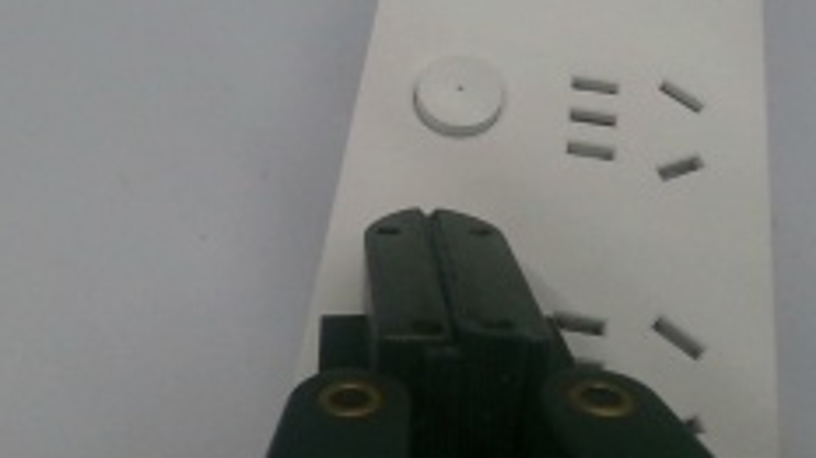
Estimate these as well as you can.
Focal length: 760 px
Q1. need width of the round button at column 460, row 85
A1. About 0.014 metres

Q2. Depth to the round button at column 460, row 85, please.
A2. About 0.126 metres

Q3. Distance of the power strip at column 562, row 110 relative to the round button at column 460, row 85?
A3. About 0.017 metres

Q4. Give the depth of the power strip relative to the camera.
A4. About 0.125 metres

